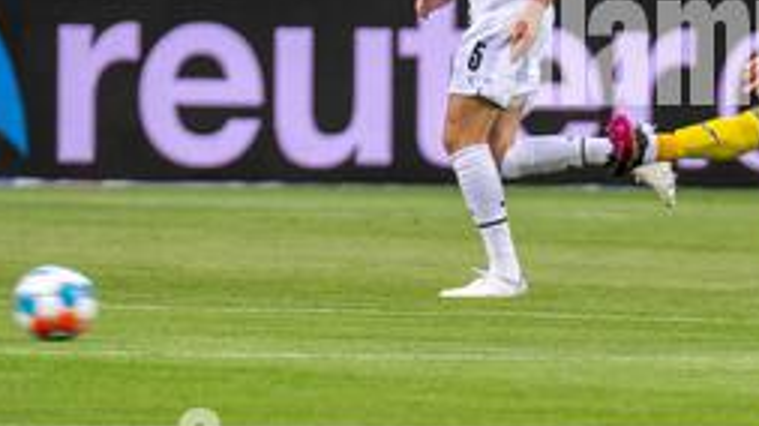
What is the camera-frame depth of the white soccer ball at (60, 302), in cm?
1331.2
